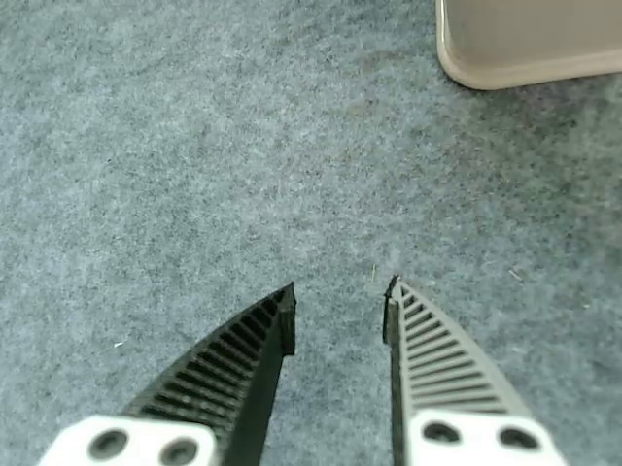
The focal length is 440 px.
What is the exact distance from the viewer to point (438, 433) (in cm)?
7.5

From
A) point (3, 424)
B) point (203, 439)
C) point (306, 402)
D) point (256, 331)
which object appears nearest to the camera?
point (203, 439)

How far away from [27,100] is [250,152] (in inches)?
5.15

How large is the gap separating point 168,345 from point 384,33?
14.0 centimetres

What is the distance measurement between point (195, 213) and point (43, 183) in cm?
8.5

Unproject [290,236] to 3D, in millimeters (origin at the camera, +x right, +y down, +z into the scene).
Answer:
(-7, 1, 157)

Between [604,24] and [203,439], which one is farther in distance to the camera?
[604,24]

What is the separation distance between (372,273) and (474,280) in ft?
0.103

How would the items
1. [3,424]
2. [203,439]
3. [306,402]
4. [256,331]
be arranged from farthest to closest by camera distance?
[3,424] → [306,402] → [256,331] → [203,439]

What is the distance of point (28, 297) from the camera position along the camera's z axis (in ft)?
0.629

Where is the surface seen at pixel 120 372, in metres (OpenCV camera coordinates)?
(-0.072, 0.053, 0.168)

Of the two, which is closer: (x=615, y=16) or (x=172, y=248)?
(x=615, y=16)

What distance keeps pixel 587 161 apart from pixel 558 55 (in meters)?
0.032

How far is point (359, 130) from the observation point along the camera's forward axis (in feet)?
0.514

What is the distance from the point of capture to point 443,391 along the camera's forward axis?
0.085m

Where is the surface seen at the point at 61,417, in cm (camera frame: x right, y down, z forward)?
(-9.8, 7.3, 17.3)

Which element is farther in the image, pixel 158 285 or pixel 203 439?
pixel 158 285

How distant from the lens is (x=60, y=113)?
208 mm

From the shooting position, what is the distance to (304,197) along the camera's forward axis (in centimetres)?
15.8

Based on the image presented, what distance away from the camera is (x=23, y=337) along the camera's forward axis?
0.616ft

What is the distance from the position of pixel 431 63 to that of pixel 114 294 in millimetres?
149

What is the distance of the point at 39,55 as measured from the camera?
0.725 ft

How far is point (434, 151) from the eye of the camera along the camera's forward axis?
14.6 cm
